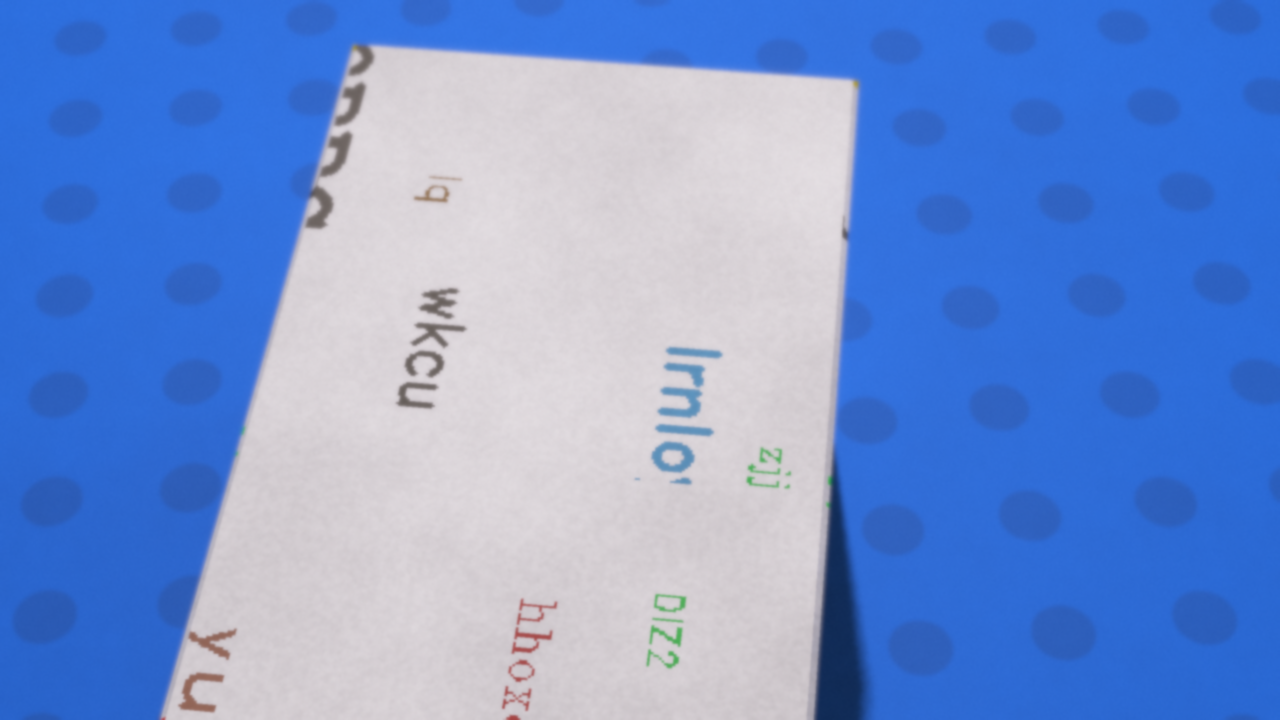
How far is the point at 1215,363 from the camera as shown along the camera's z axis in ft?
1.16

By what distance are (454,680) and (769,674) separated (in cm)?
3.4

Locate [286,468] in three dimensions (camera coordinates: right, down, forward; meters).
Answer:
(-0.041, 0.012, 0.254)

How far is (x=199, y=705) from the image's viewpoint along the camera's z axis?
234 millimetres

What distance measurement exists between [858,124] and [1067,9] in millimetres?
50

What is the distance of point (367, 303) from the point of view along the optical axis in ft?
0.89

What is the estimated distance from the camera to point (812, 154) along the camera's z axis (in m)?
0.29

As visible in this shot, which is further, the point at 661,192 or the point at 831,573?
the point at 831,573

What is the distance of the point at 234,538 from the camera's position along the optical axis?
0.25m

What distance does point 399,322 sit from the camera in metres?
0.27

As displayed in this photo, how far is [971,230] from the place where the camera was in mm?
373

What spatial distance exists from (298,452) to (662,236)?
0.05m

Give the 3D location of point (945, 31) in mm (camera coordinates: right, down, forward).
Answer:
(56, -60, 405)

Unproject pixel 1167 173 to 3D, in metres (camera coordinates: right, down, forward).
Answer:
(0.091, -0.032, 0.381)

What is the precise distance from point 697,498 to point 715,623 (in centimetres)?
1.7

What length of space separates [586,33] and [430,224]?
5.29 inches

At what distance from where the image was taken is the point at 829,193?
282 mm

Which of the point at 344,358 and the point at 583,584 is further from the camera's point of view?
the point at 344,358

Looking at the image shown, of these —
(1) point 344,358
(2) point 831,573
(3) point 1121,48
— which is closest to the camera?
(1) point 344,358

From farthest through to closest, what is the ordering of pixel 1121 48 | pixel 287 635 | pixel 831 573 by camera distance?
pixel 1121 48, pixel 831 573, pixel 287 635

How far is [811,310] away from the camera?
0.27 metres

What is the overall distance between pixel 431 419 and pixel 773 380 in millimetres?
41
